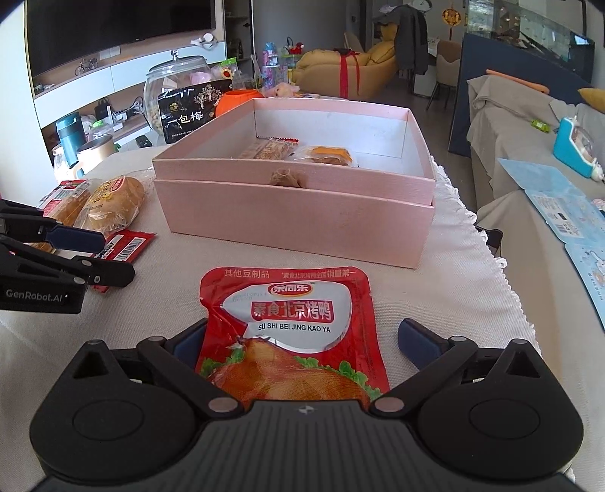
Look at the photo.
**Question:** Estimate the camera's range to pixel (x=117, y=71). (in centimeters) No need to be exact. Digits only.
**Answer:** 126

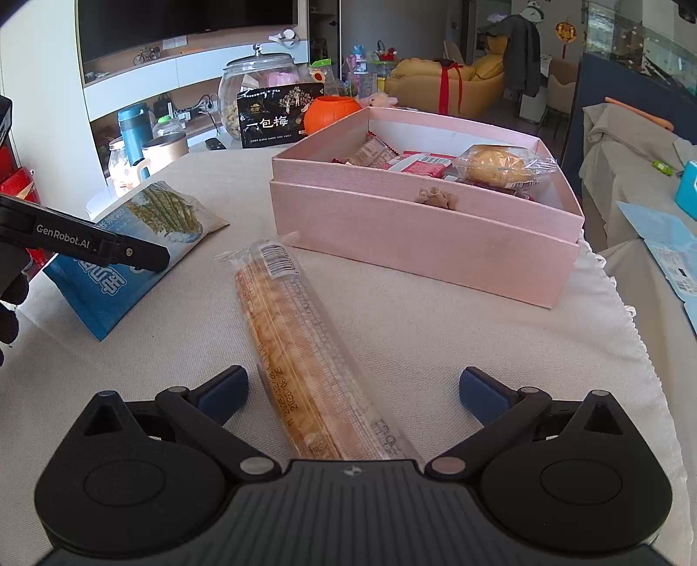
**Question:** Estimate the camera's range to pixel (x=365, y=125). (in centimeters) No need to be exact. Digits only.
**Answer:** 33

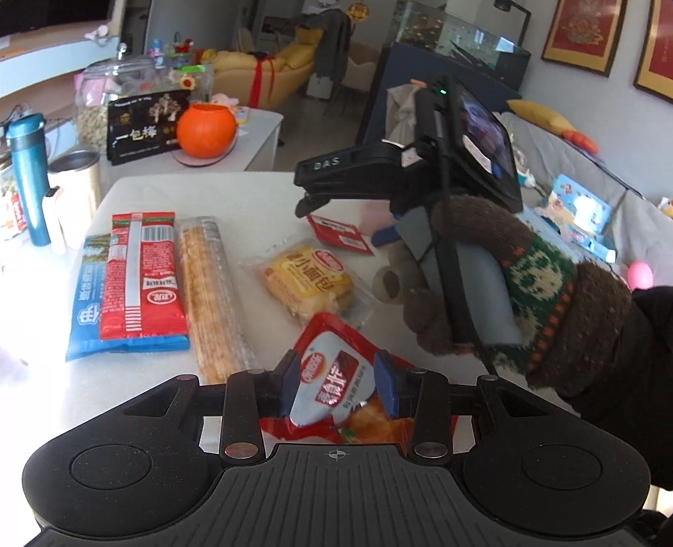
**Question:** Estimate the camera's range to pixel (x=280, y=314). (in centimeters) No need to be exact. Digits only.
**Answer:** 25

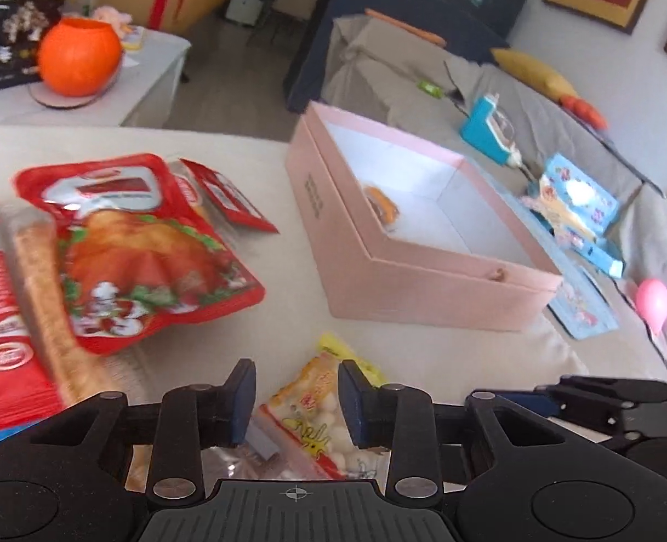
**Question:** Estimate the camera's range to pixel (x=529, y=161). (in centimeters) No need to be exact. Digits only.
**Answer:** 138

